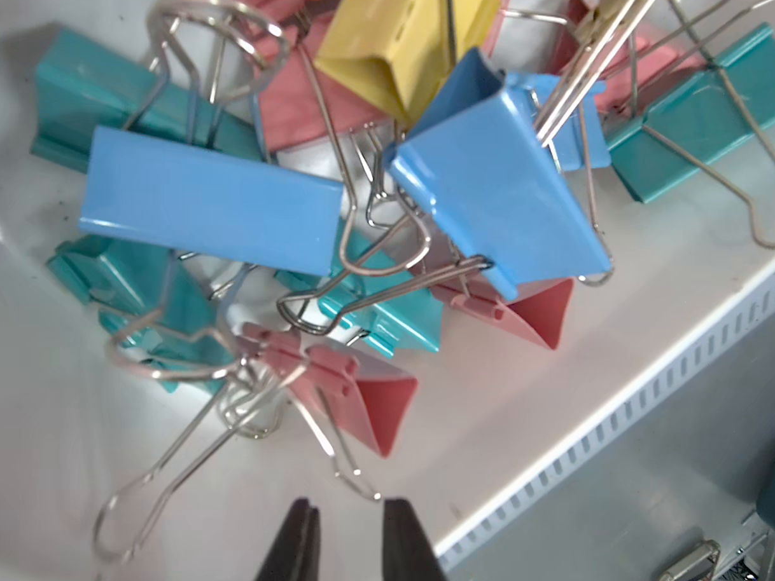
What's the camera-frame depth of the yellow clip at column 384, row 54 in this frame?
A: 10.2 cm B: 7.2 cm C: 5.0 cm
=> B
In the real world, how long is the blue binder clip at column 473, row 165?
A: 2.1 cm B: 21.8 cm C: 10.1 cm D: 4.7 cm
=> D
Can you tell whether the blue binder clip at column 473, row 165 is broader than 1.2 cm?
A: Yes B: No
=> A
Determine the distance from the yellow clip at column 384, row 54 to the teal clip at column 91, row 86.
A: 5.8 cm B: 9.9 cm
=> A
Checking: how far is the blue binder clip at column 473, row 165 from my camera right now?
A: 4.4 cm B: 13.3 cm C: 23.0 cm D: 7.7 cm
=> D
